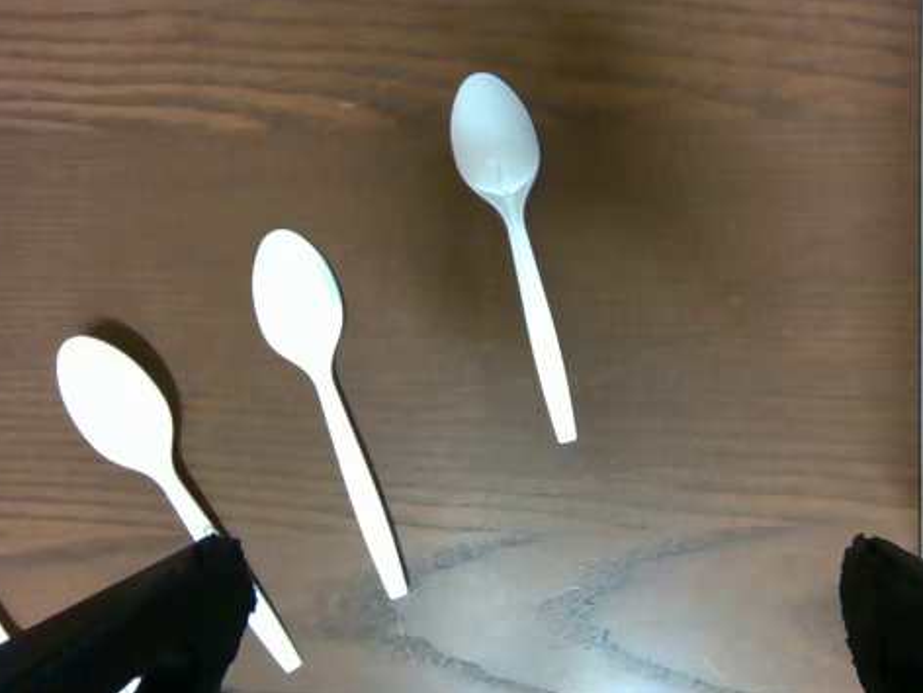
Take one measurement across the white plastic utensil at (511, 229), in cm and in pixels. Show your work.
Physical span ≈ 15.7 cm
Edge pixels: (480, 72), (549, 418)
Apparent span = √((549 − 480)² + (418 − 72)²) = 353 px
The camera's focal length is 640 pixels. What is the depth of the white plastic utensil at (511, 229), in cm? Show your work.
Distance from the camera = focal length × physical span / apparent span = 640 × 15.7 / 353 = 28.5 cm
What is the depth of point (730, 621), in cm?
27.1
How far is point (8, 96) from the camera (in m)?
0.29
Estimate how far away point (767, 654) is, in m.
0.27
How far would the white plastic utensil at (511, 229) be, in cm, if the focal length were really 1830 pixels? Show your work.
Distance from the camera = focal length × physical span / apparent span = 1830 × 15.7 / 353 = 81.4 cm
